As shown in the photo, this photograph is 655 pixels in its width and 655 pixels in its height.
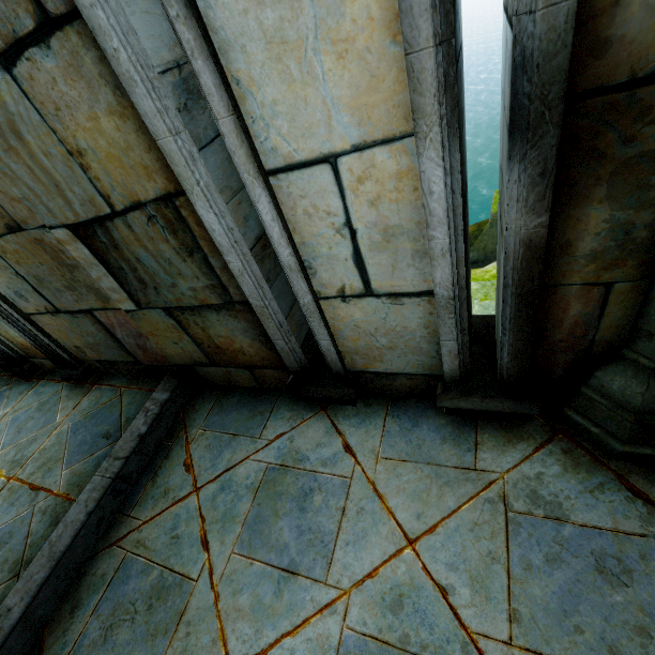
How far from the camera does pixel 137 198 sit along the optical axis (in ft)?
5.36

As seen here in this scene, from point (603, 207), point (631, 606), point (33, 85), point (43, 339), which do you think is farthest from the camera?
point (43, 339)

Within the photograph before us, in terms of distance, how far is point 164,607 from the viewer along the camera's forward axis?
1.70 meters

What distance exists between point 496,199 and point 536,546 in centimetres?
1275

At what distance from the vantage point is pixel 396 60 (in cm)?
100

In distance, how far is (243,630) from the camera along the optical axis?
1530 mm

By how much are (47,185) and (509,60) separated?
2086 mm

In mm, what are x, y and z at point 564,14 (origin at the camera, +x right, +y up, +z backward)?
(551, 728, -813)

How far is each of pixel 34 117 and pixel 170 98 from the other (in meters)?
0.72

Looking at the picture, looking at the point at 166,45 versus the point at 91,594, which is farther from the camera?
the point at 91,594

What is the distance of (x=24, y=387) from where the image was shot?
370cm

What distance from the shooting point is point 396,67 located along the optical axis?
101 centimetres

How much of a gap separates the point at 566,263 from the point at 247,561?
1.99m

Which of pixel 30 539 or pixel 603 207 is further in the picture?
pixel 30 539

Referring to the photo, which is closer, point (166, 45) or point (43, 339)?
point (166, 45)

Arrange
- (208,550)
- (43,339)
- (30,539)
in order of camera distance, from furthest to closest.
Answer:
(43,339)
(30,539)
(208,550)

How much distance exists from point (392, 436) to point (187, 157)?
173 cm

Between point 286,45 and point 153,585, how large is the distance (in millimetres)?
2476

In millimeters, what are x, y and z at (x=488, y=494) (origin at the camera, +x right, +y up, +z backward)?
(772, -803, -1637)

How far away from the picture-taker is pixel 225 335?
2251 mm

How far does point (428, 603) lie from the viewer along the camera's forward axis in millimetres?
1413

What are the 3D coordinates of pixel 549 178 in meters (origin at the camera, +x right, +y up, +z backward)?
(0.67, 0.45, -1.05)

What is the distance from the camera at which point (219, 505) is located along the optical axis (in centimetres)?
201
